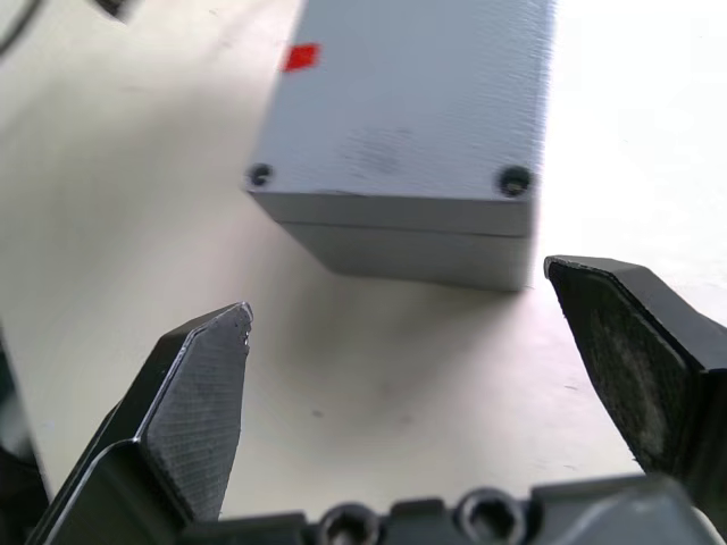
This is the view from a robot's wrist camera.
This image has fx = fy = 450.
**If I'm looking through this camera, how far away is point (x=504, y=400)?**
The depth of point (x=504, y=400) is 122 millimeters.

**Is the lid at pixel (x=409, y=102) farther from the camera than point (x=637, y=320)? Reply YES or NO.**
YES

**Which of point (x=322, y=262) and point (x=105, y=432) is at the greater distance from the camera?**
Ranking point (x=322, y=262) and point (x=105, y=432) by depth, the farther comes out as point (x=322, y=262).

**Which of point (x=285, y=430) and point (x=180, y=114) is the camera farther from?**
Comparing point (x=180, y=114) and point (x=285, y=430), the more distant object is point (x=180, y=114).

**What's the camera's distance to point (x=433, y=427)?**
From where the picture was taken, point (x=433, y=427) is about 124 millimeters away.

**So how far is the lid at pixel (x=409, y=102) from point (x=105, y=432)?**
The distance from the lid at pixel (x=409, y=102) to point (x=105, y=432) is 85 millimeters.

